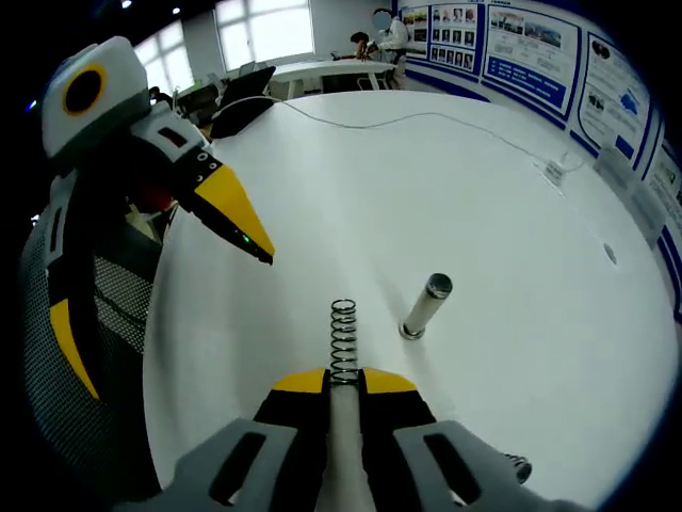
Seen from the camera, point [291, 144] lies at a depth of 29.7cm.
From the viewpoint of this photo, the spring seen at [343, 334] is 13.6cm away.
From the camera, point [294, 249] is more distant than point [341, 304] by 3.0cm.
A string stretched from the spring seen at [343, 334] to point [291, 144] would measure 28.5cm.
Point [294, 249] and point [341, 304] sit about 6.2cm from each other.
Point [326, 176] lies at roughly 23.7cm from the camera.
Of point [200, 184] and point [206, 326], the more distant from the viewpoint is point [206, 326].
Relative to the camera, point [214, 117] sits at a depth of 31.2cm.
